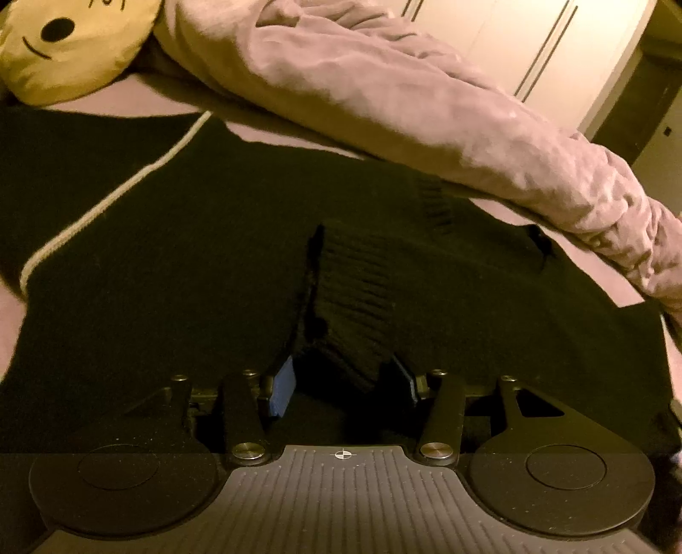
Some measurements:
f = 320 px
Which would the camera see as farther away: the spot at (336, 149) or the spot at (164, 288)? the spot at (336, 149)
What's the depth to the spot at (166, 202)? 16.8 centimeters
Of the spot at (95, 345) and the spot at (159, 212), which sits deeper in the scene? the spot at (159, 212)
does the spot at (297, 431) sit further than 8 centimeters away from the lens yes
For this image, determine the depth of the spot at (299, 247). 18.3 centimeters
